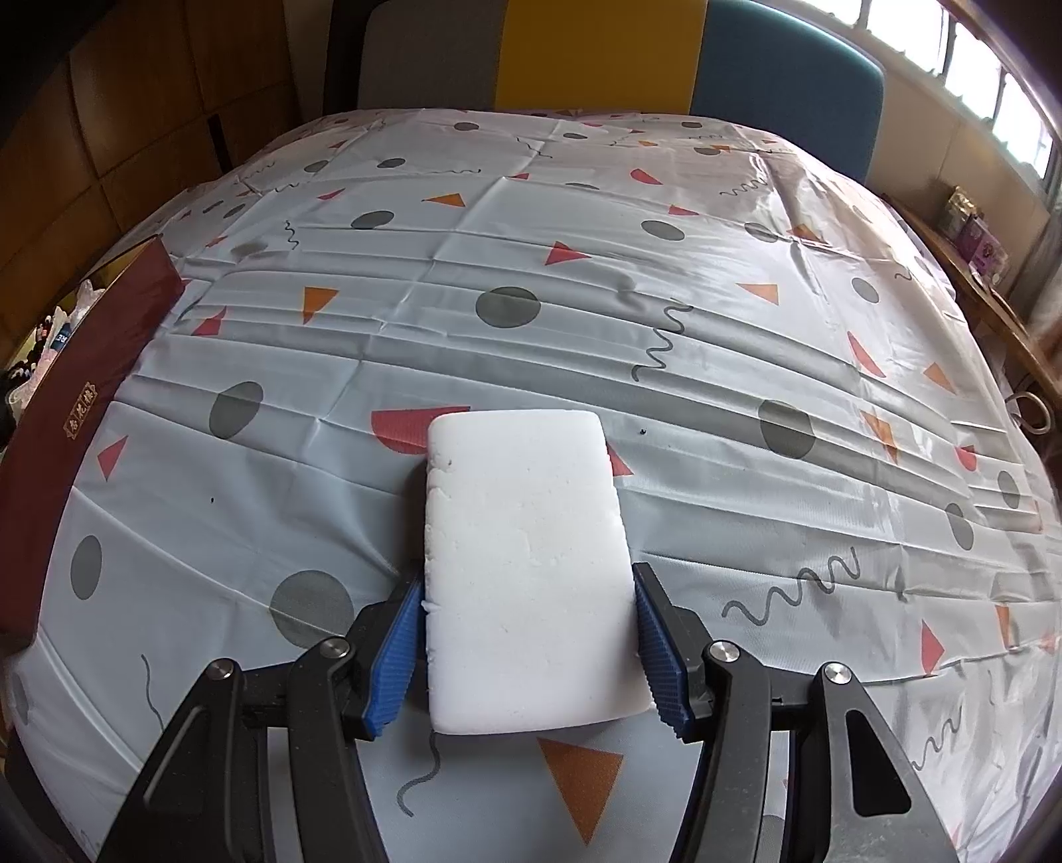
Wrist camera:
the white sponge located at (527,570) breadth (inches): 2.2
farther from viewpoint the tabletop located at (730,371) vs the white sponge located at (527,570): tabletop
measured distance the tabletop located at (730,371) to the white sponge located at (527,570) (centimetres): 13.2
